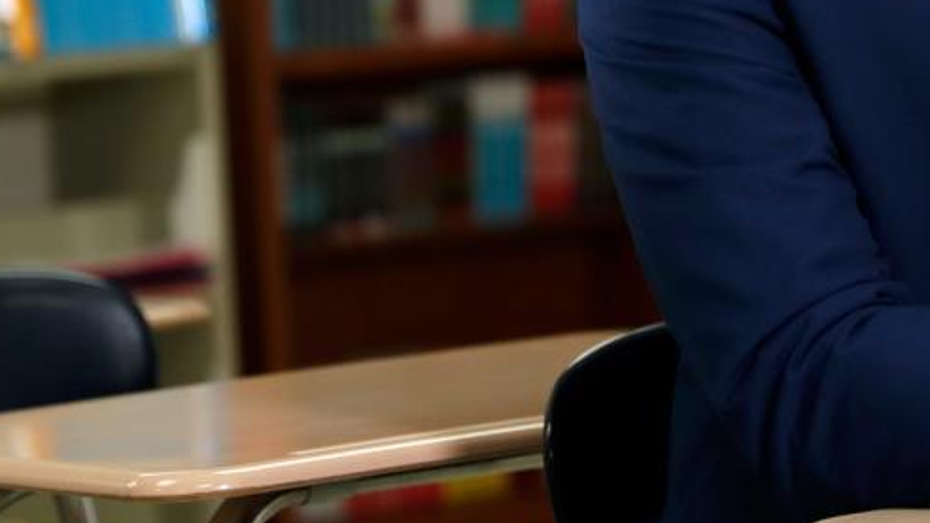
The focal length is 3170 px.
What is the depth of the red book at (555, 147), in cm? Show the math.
Opposite edges: (555, 78), (555, 215)
True span ≈ 26.7 cm
Apparent span = 215 − 78 = 137 px
Distance from the camera = focal length × true span / apparent span = 3170 × 26.7 / 137 = 617.8 cm
